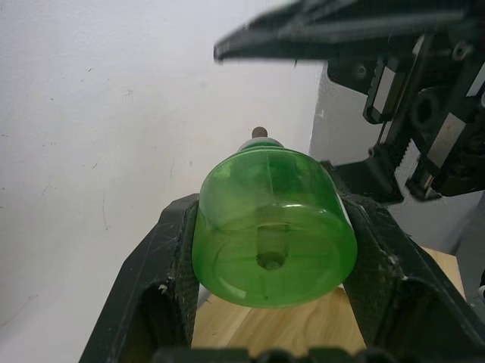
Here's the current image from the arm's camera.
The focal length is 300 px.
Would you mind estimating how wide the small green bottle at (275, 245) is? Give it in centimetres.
The small green bottle at (275, 245) is approximately 4.0 centimetres in width.

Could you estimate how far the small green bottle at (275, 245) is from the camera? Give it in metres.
The small green bottle at (275, 245) sits 0.072 metres from the camera.

